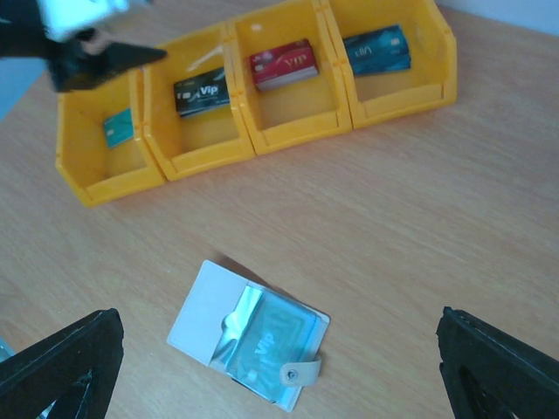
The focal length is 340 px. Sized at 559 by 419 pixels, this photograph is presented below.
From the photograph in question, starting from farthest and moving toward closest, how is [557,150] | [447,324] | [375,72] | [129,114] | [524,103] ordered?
[129,114] > [375,72] > [524,103] > [557,150] > [447,324]

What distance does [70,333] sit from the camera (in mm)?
76

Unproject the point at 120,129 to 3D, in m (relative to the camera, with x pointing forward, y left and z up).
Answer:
(0.520, 0.237, 0.118)

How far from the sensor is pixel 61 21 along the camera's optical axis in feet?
0.819

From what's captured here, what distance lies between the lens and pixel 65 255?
476 mm

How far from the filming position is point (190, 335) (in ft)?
1.260

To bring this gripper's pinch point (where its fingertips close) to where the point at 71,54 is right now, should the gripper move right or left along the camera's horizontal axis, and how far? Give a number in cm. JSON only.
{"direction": "left", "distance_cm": 16.5}

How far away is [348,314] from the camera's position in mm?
365

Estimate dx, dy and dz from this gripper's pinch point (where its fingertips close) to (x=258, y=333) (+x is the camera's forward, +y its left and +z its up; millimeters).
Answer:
(272, 20, -102)

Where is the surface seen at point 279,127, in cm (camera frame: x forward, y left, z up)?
(41.0, -0.2, 9.5)

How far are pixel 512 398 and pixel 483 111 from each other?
42.1 cm

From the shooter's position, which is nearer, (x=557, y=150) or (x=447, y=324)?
(x=447, y=324)

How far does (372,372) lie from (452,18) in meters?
0.456

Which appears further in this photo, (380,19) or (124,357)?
(380,19)

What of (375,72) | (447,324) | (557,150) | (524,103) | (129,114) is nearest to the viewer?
(447,324)

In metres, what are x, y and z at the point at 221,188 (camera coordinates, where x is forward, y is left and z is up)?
(0.452, 0.073, 0.025)

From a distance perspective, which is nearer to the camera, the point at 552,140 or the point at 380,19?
the point at 552,140

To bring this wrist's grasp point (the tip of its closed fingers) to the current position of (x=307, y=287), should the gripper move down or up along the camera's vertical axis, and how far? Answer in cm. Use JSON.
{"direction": "down", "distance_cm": 5.6}

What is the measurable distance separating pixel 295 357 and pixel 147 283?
0.208 m

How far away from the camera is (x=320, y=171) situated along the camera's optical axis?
1.400ft

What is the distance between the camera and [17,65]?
0.629 m

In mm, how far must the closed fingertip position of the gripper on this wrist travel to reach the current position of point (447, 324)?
45

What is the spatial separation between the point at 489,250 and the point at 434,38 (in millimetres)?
240

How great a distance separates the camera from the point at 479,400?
0.079 m

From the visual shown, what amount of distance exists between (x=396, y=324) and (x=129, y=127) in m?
0.453

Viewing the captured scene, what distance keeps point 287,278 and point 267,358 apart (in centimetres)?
8.7

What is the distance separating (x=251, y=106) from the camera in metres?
0.417
